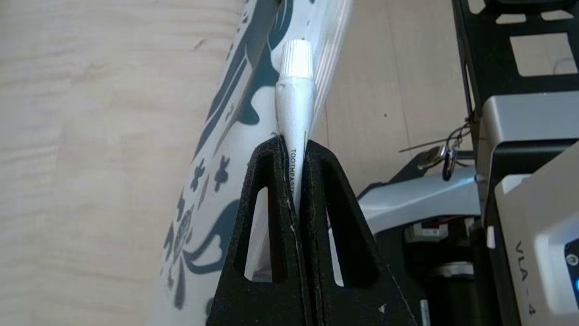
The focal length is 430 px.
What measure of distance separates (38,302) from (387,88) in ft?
3.387

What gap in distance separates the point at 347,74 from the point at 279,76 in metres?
1.064

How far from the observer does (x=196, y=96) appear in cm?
27.8

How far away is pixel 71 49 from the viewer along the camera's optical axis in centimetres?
29.4

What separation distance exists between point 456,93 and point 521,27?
0.689 meters

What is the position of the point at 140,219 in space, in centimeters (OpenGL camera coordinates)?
(-8.7, -3.3, -24.4)

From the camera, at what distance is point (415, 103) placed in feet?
3.702

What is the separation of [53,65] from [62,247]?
13.3 cm

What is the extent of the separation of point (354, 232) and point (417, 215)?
70.3 cm

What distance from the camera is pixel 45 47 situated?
29.5 centimetres

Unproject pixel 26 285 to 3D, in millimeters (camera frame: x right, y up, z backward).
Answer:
(-148, -69, -229)

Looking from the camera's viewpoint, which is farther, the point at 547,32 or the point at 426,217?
the point at 426,217

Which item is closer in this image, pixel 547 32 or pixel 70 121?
pixel 70 121

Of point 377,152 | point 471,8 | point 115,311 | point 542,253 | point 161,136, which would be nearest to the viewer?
point 115,311

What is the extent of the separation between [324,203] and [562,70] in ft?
1.512

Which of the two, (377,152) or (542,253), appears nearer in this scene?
(542,253)

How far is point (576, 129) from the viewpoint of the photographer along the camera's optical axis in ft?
1.397

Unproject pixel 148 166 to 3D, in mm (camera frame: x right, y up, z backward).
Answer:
(-87, -2, -258)

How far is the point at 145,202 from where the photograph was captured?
0.248m

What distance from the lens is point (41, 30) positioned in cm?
30.2

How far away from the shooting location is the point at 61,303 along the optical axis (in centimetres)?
22.5

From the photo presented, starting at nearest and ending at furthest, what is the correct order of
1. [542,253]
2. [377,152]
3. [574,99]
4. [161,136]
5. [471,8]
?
[161,136]
[542,253]
[574,99]
[471,8]
[377,152]

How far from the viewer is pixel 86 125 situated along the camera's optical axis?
269 millimetres
